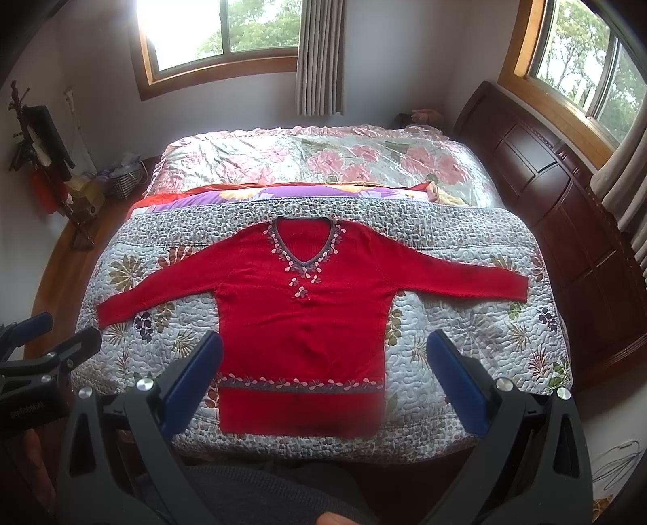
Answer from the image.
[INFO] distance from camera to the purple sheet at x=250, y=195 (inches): 30
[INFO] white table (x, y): not in this picture
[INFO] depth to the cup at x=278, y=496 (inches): cup not found
